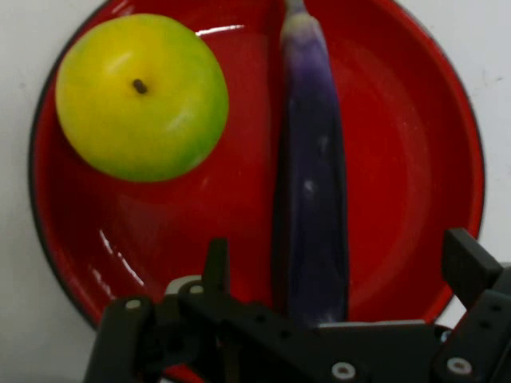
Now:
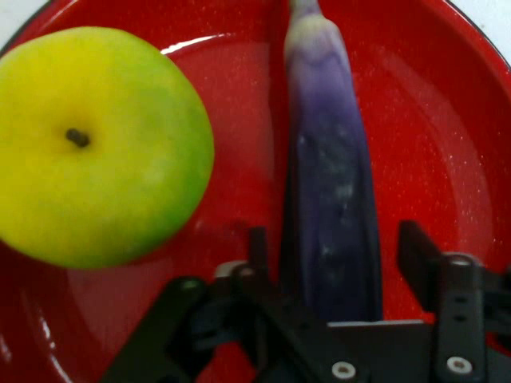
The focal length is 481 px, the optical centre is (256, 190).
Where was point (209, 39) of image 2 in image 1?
[225, 29]
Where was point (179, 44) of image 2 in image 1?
[206, 33]
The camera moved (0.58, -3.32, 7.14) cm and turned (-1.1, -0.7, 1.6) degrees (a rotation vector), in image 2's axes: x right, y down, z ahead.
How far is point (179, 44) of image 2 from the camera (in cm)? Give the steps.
Same point in image 1: (206, 33)
Lens distortion: small
Without the rotation = (206, 33) rotated by (1.1, 0.7, -1.6) degrees = (207, 24)
Disparity in x = 207 − 179 = 28 px
Pixels from centre = 207 − 256 = -49 px
Depth = (focal length × move right − pixels from centre × move ahead) ÷ disparity = (481 × 0.58 − (-49) × 7.14) ÷ 28 = (278.98 − (-349.86)) ÷ 28 = 628.84 ÷ 28 = 22.5 cm
